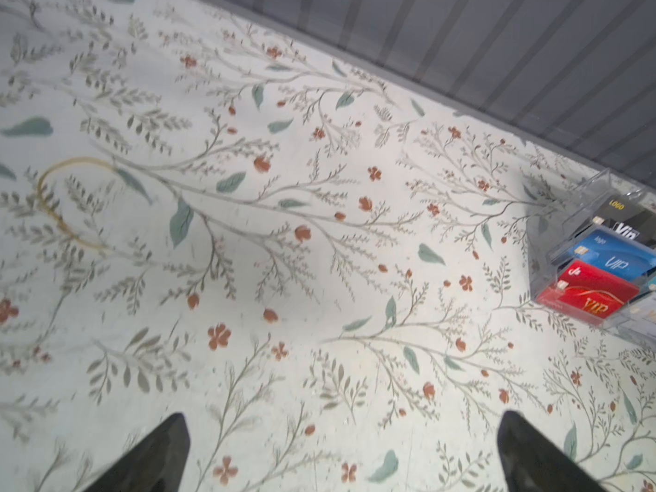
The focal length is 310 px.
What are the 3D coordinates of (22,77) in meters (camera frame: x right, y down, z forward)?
(-0.246, -0.127, 0.266)

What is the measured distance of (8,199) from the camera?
22.8 cm

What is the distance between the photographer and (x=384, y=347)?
0.262m

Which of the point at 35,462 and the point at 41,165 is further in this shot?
the point at 41,165

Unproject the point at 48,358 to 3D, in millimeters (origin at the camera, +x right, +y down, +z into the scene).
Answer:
(-172, 65, 200)

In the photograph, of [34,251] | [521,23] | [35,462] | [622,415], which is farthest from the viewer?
[521,23]

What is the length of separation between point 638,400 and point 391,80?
1.457ft

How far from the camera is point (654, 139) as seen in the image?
45.6 centimetres

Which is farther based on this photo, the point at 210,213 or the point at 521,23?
the point at 521,23

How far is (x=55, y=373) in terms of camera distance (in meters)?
0.198

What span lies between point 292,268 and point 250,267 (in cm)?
3.4

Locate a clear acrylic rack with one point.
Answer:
(545,286)

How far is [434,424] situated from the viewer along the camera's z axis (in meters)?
0.247

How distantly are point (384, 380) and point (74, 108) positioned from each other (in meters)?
0.329

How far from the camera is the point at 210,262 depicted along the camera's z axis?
0.819ft

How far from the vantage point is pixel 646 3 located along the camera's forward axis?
0.328 m

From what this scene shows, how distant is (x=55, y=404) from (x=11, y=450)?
25 mm

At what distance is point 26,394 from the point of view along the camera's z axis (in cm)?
19.0
